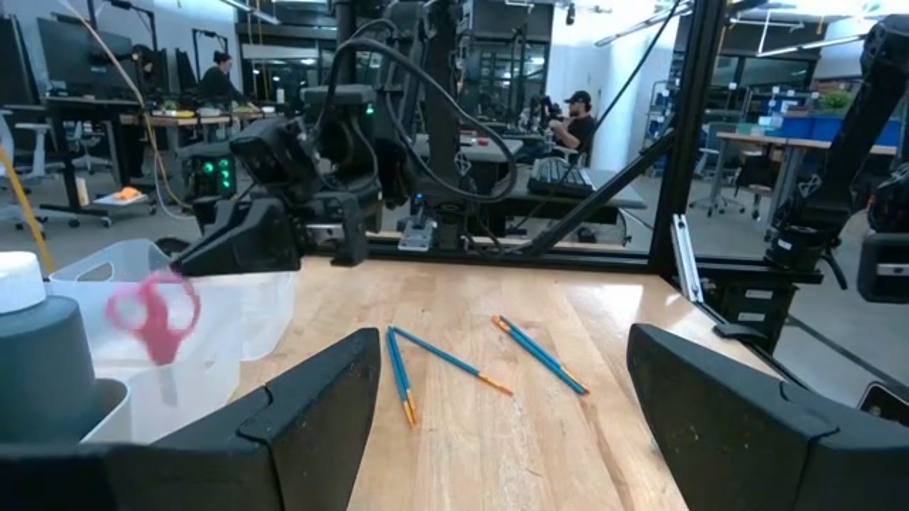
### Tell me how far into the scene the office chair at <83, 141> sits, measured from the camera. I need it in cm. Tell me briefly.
390.5 centimetres.

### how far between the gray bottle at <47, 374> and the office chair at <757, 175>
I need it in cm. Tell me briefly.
Approximately 551.6 centimetres.

